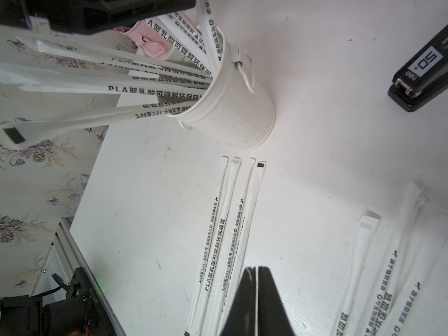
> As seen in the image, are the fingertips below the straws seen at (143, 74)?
yes
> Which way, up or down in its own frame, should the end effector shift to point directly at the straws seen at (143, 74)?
up
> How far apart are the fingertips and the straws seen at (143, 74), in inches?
8.3
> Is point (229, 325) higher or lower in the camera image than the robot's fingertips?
lower
